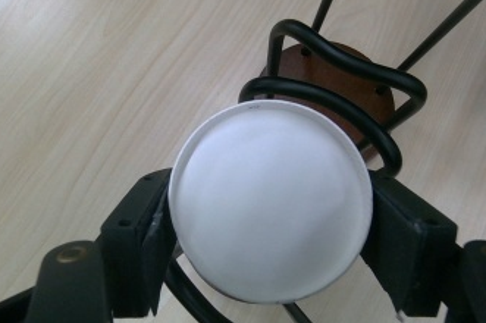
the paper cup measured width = 5.1 cm
